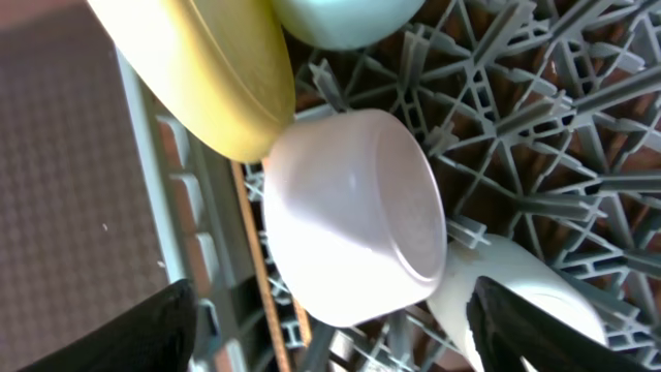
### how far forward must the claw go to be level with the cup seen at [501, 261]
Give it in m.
0.067 metres.

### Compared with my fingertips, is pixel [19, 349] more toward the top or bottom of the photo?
Bottom.

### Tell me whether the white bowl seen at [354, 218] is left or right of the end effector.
Right.

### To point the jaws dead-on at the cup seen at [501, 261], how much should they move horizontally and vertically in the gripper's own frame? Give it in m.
0.088 metres right / 0.035 metres down.

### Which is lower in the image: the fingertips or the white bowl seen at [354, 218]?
The fingertips.

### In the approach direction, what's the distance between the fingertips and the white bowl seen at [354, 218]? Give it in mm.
46 millimetres.

